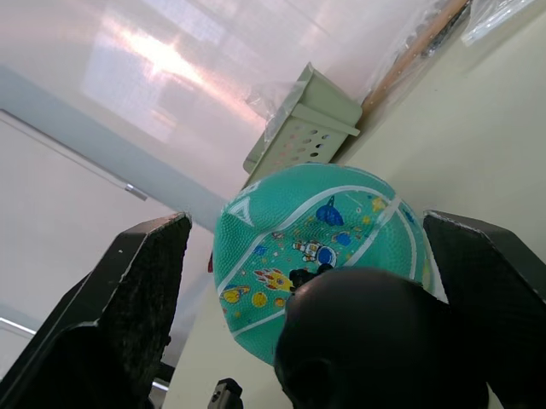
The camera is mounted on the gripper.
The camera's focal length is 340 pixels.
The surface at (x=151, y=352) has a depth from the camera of 2.8 inches.
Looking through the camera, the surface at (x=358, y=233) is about 8.6 inches away.
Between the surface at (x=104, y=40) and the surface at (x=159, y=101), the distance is 7.7 inches.
